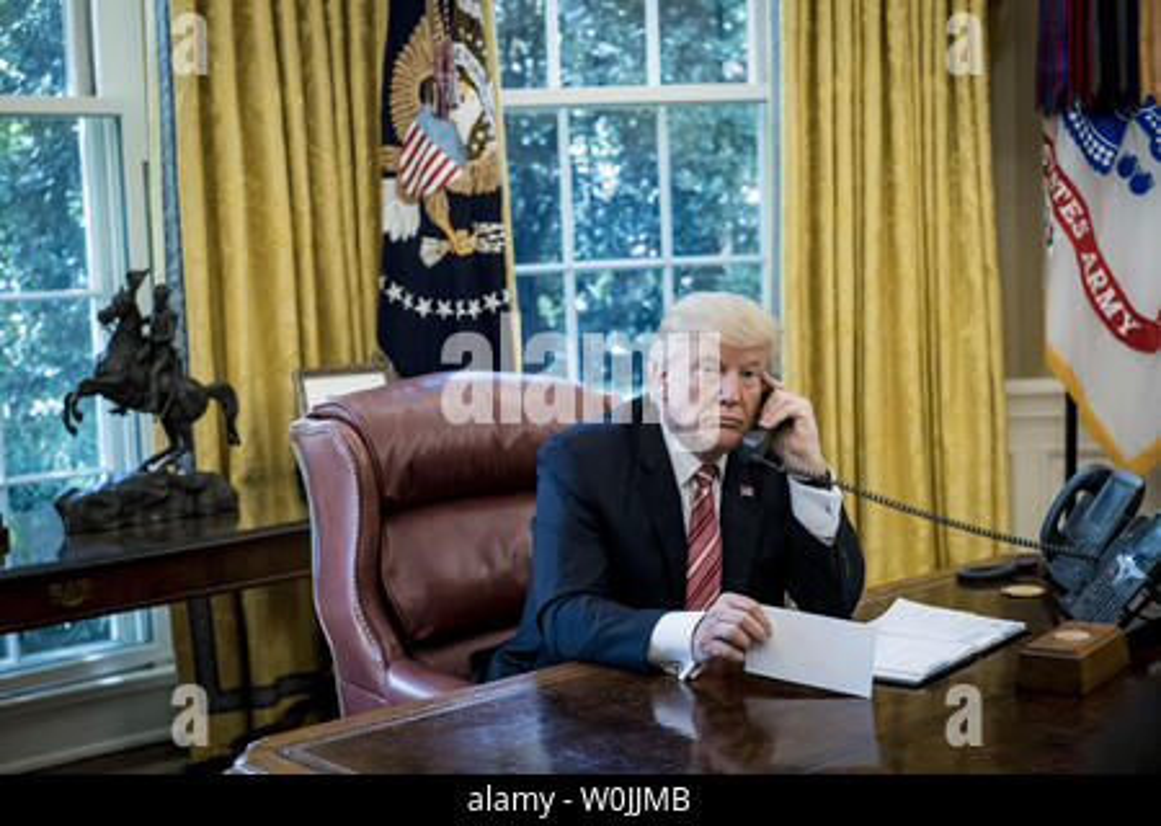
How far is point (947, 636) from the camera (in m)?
1.698
